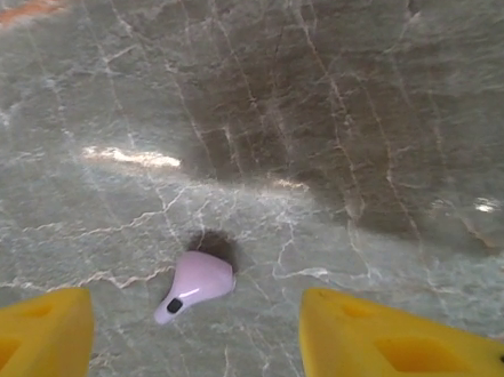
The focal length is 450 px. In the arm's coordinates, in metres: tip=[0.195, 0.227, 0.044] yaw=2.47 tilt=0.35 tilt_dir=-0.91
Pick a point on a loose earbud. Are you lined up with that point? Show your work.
Loose earbud: pixel (192, 286)
Where the gripper would land: (234, 228)
Offset right in the picture ≈ -0.008 m
Offset up in the picture ≈ -0.013 m
Picture right, in the arm's axes = (cos(yaw), sin(yaw)) = (cos(2.47), sin(2.47)) = (-0.783, 0.622)
Picture up, in the arm's axes = (-sin(yaw), cos(yaw)) = (-0.622, -0.783)
Move = offset right × picture right + offset up × picture up = -0.008 × (-0.783, 0.622) + (-0.013) × (-0.622, -0.783) = (0.014, 0.005) m
Goal = tip + move = (0.195, 0.227) + (0.014, 0.005) = (0.209, 0.232) m
Distance to move = √(0.014² + 0.005²) = 0.015 m
Lined up (within 0.02 m)? 0.015 < 0.02, so yes
